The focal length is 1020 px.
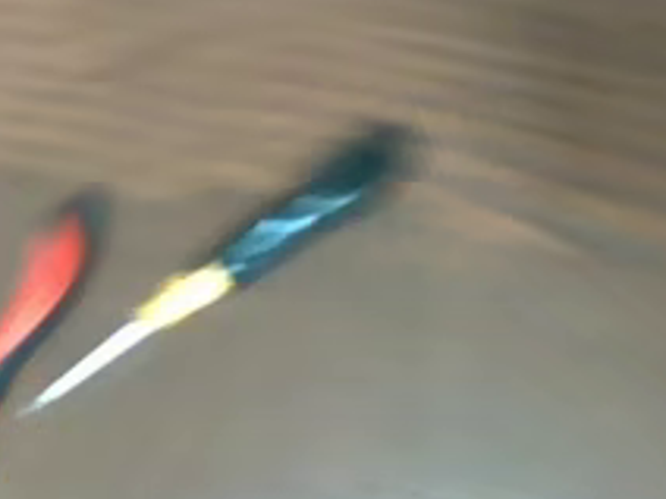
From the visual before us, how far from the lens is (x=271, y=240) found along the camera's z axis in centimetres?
36.3

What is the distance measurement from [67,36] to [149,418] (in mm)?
145

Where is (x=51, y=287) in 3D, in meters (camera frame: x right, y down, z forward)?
(-0.095, 0.013, 0.378)

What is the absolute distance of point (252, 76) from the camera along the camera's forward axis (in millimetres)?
379

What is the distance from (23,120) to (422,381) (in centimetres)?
17.5

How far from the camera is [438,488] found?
0.340m

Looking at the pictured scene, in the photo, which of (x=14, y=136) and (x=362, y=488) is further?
(x=14, y=136)

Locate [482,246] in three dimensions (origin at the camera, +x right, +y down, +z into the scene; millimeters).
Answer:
(52, -1, 350)

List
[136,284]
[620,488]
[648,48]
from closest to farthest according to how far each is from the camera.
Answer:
[620,488]
[648,48]
[136,284]

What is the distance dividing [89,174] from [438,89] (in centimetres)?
12.9

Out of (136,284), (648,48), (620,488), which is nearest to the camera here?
(620,488)

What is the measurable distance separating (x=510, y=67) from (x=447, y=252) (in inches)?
2.76

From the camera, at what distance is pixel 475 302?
347mm

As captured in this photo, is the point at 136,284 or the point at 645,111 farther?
the point at 136,284

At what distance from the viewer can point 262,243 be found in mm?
364

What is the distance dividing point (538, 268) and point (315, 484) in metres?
0.105

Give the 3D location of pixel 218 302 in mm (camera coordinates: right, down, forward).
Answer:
(-38, 19, 367)

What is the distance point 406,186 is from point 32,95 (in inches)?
5.61

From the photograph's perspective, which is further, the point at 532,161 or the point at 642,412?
the point at 532,161

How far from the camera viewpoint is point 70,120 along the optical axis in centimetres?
39.2

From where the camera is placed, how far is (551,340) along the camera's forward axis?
340 millimetres

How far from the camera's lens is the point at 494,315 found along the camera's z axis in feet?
1.133

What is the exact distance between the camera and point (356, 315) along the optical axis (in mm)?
356
